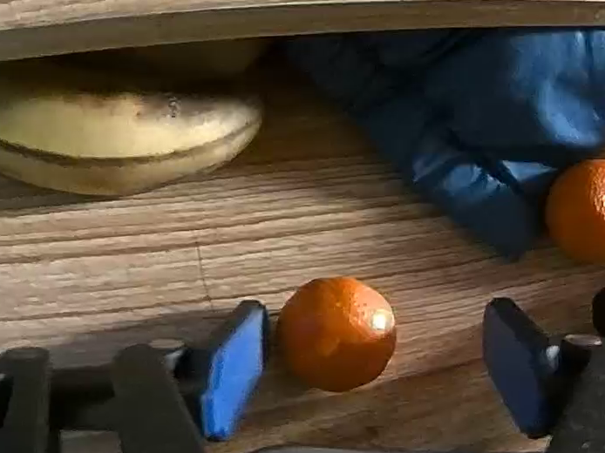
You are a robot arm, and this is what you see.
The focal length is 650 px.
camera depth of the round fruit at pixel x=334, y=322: 6 in
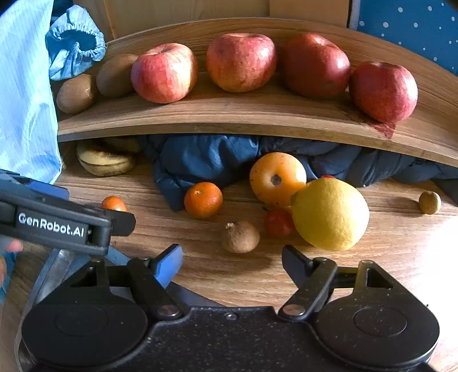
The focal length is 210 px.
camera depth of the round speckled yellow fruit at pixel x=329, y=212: 5 in
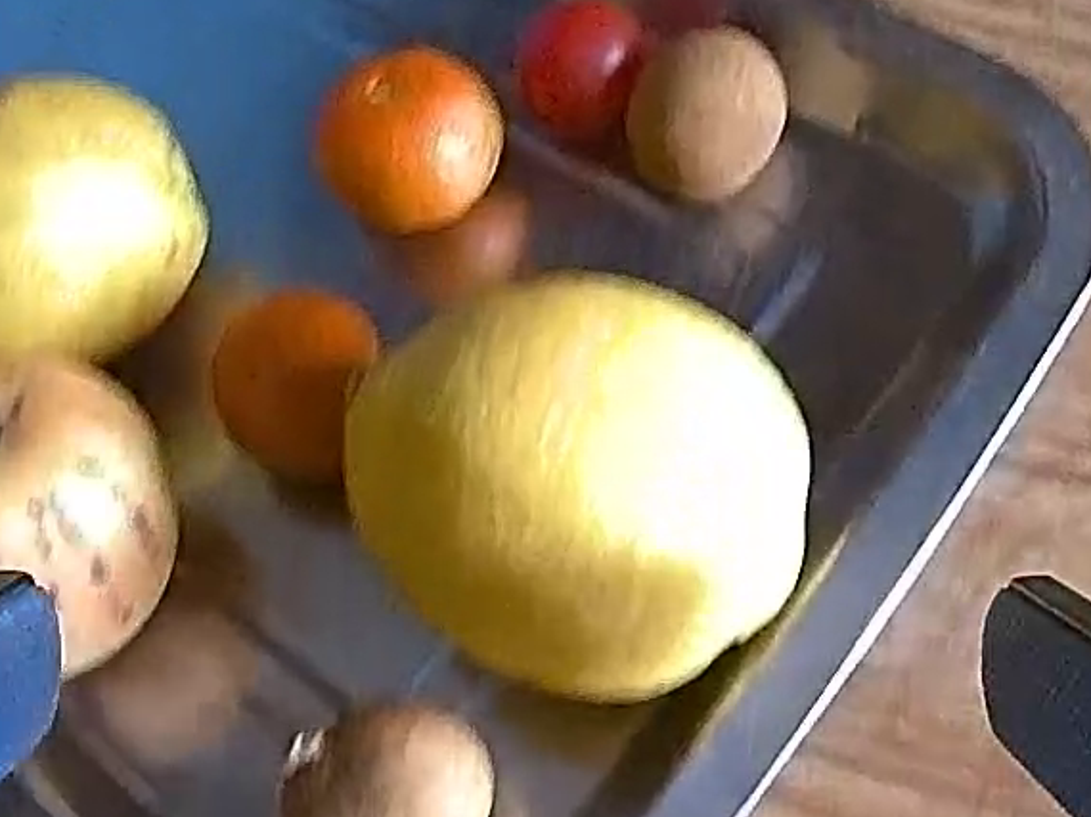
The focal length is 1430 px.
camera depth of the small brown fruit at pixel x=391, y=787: 7 in
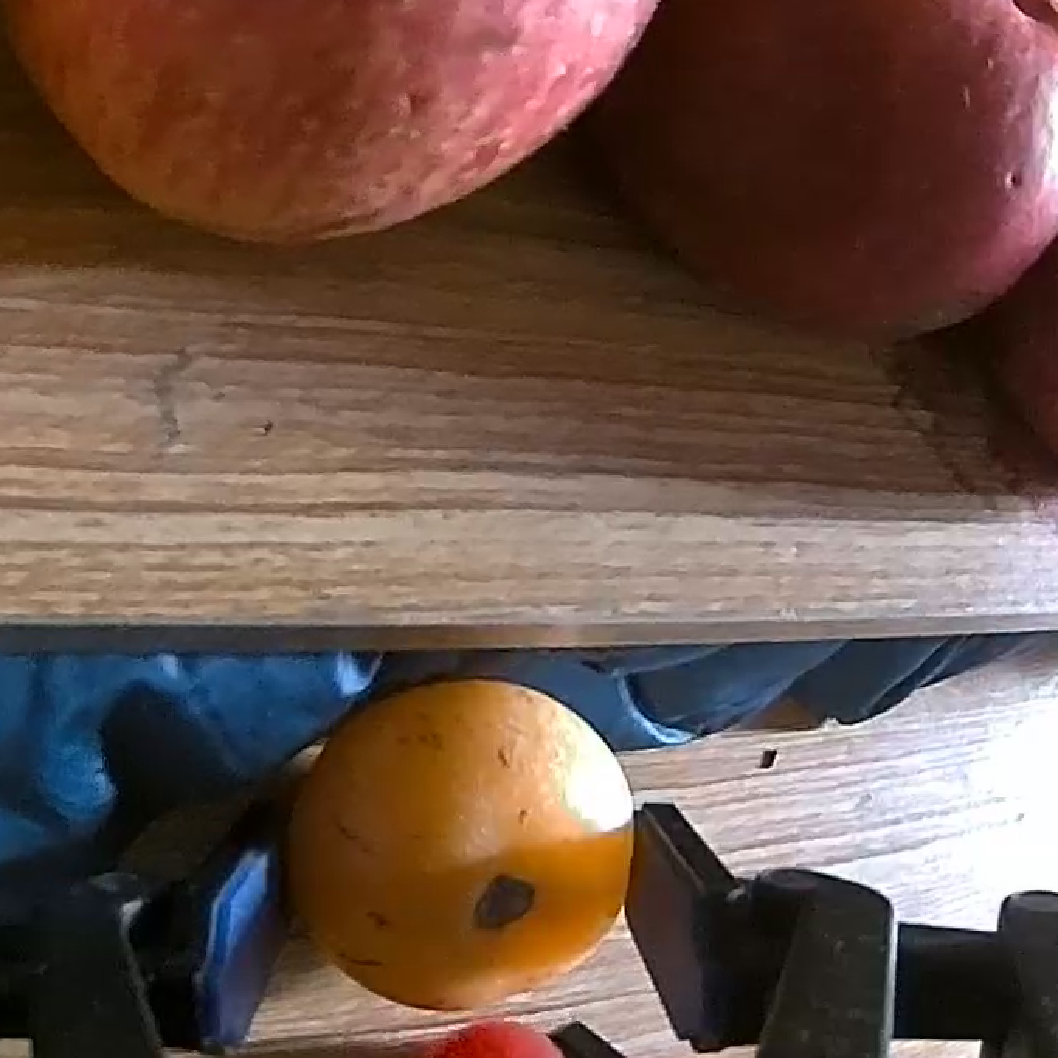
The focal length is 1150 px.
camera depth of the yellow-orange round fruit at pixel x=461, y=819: 5 in
